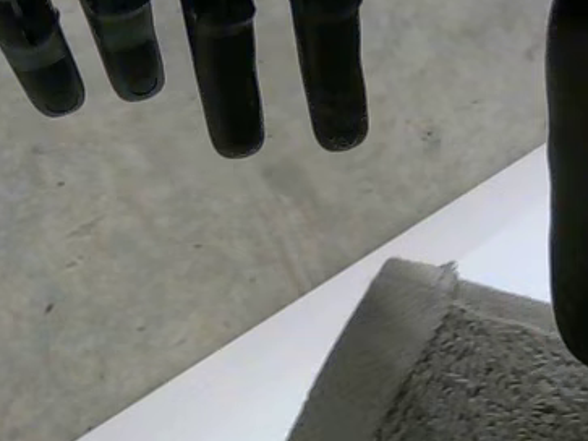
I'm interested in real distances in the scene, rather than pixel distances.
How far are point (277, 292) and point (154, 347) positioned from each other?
12.3cm

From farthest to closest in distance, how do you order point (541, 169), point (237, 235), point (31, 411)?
point (541, 169), point (237, 235), point (31, 411)

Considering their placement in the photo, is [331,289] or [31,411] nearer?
[31,411]

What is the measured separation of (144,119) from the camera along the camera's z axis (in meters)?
0.548

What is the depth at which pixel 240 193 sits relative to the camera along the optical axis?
0.581m

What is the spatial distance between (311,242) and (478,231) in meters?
0.156

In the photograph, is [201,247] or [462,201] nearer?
[201,247]

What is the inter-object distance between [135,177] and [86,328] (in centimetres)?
12.9

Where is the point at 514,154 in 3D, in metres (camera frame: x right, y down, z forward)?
(0.261, -0.077, 0.751)

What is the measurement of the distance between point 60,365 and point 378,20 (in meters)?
0.456

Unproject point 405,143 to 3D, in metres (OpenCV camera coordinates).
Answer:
(0.119, -0.080, 0.677)

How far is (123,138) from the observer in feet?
1.766

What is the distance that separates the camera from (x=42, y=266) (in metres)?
0.497

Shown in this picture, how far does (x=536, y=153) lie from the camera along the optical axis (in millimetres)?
743

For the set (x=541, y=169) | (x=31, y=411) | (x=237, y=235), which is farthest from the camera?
(x=541, y=169)

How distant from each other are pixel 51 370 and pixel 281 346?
0.178m

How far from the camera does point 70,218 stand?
51.1 cm

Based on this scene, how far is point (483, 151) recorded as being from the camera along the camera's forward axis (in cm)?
73.0

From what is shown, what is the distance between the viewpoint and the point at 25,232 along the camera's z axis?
49.4 centimetres

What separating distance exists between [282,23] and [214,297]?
26.7cm

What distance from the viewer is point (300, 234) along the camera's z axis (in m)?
0.606

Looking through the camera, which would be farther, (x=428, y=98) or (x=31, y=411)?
(x=428, y=98)

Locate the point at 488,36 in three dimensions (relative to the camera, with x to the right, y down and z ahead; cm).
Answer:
(22.8, -21.4, 75.2)
